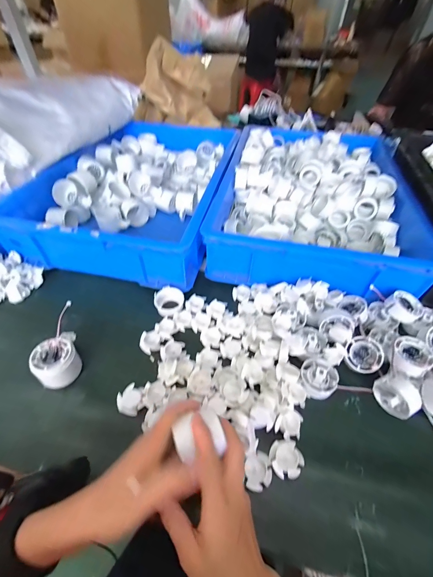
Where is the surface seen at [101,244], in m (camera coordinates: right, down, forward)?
(-0.203, -0.077, 0.468)

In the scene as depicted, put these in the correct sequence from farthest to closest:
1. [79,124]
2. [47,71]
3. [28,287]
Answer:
[47,71], [79,124], [28,287]

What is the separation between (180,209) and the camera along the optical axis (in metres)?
0.685

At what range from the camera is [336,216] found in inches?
24.14

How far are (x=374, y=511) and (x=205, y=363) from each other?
0.895ft

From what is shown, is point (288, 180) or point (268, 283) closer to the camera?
point (268, 283)

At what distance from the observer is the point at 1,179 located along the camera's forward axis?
1.761 feet

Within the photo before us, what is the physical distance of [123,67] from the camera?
58.28 inches

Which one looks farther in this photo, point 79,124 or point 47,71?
point 47,71

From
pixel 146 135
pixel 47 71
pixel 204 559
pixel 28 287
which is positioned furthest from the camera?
pixel 47 71

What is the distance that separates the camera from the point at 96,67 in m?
1.453

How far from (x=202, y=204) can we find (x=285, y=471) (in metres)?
0.453

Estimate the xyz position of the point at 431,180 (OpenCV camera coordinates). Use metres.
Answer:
(0.431, -0.216, 0.530)

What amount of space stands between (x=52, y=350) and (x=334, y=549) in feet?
1.407

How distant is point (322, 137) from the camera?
776mm

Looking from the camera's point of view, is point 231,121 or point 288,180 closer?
point 288,180

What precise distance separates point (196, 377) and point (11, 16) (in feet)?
4.403

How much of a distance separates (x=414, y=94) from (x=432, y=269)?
1.356 metres

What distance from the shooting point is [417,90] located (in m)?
1.244

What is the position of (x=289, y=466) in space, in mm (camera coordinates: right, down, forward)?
(90, 222, 329)

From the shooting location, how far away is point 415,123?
4.215 ft

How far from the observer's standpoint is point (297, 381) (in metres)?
0.400

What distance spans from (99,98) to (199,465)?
86.8 centimetres
